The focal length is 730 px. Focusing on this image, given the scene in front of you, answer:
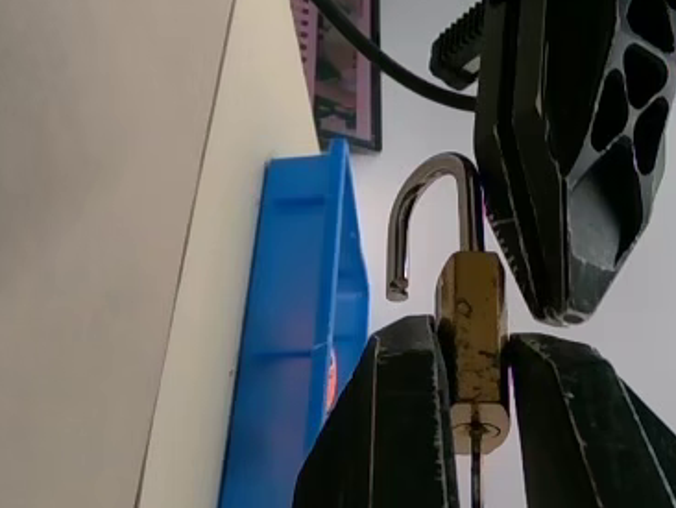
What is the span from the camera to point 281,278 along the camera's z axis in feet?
1.521

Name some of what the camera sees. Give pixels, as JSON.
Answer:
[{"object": "key", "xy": [475, 495]}]

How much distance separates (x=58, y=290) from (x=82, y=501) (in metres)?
0.069

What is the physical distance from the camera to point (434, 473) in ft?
0.209

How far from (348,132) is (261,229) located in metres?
0.315

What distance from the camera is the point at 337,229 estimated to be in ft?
1.585

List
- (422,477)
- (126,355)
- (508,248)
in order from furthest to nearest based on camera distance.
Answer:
1. (126,355)
2. (508,248)
3. (422,477)

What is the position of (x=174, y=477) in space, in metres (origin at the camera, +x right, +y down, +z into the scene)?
(-0.072, 0.100, 0.326)

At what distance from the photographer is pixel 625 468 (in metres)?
0.063

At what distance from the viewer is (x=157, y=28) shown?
0.328m

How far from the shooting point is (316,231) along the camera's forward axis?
48.1cm

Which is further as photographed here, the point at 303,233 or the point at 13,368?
the point at 303,233

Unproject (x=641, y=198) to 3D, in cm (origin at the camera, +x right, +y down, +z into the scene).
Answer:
(4.4, -0.8, 10.3)

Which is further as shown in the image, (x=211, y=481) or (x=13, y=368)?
(x=211, y=481)

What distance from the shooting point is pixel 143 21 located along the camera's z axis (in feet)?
1.023

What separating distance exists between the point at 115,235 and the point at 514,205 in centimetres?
20.2

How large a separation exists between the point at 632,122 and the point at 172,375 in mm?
264

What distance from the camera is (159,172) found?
1.066 ft
